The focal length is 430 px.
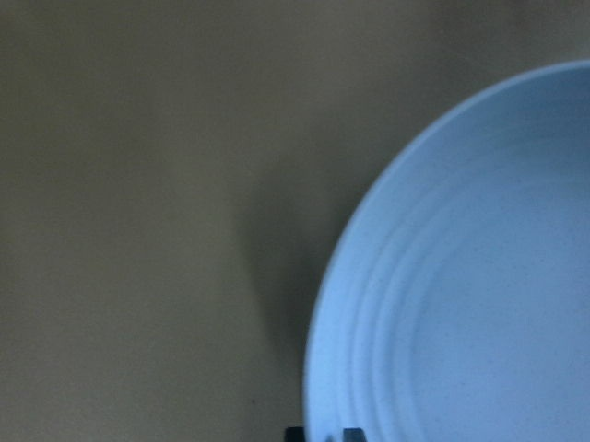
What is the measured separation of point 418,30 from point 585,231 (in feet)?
0.34

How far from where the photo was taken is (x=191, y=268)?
0.16 metres

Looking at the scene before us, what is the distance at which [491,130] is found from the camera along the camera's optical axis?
0.500 ft

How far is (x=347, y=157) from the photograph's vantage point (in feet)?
0.54

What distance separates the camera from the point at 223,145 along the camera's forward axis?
160mm

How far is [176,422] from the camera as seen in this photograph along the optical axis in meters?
0.16

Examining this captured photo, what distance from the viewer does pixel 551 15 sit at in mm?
171

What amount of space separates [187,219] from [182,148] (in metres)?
0.03

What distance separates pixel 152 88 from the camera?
157mm

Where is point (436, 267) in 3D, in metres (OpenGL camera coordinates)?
(0.053, -0.017, -0.162)

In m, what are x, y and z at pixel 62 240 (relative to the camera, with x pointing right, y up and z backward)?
(-0.085, -0.007, -0.155)

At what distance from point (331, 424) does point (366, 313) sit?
0.04m

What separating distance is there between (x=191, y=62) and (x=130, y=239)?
0.07 m

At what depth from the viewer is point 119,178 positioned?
15.7 cm

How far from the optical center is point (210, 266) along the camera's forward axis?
160mm

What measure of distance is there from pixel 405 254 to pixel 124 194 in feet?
0.34

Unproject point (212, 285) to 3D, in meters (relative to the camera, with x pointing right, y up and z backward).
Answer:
(-0.031, -0.024, -0.161)

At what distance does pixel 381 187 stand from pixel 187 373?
9.9 centimetres
